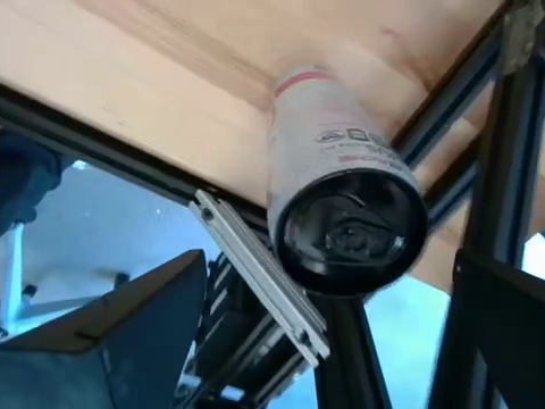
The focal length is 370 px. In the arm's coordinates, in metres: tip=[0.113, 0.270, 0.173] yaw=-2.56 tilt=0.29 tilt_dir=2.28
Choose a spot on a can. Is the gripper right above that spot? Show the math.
Can: at (348, 210)
Where the gripper would land: (328, 223)
Error right in the image ≈ 0.007 m
Error up in the image ≈ 0.005 m
Image right, in the arm's axes = (cos(yaw), sin(yaw)) = (cos(-2.56), sin(-2.56)) = (-0.836, -0.549)
Image up, in the arm's axes = (-sin(yaw), cos(yaw)) = (0.549, -0.836)
Move = error right × image right + error up × image up = 0.007 × (-0.836, -0.549) + 0.005 × (0.549, -0.836) = (-0.003, -0.008) m
New position = tip + move = (0.113, 0.270) + (-0.003, -0.008) = (0.110, 0.262) m
Distance to move = √((-0.003)² + (-0.008)²) = 0.009 m
Lined up (within 0.02 m)? 0.009 < 0.02, so yes
